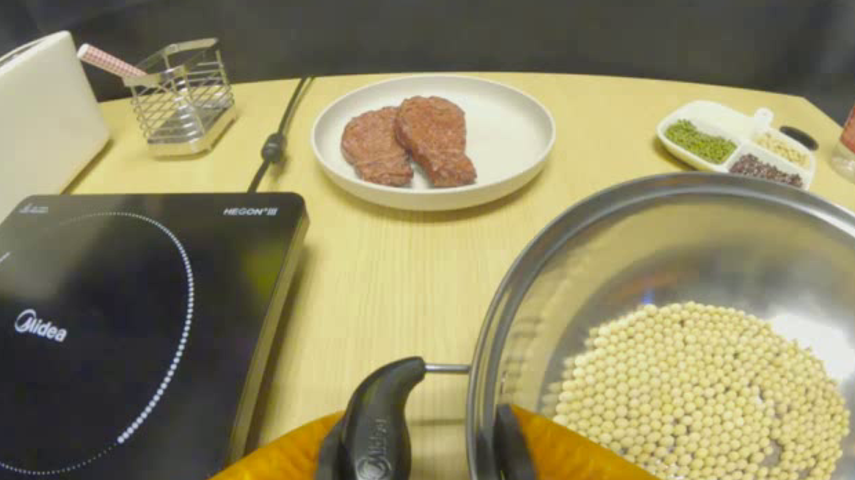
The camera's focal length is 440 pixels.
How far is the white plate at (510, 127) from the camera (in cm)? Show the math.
True size ≈ 21.3 cm
Edges: (312, 142), (553, 142)
Size in the image = 553 - 312 = 241 px
Distance = focal length · true size / size in the image = 440 · 21.3 / 241 = 38.9 cm
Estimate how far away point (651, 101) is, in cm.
46.4
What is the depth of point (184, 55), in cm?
41.1
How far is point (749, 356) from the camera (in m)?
0.19
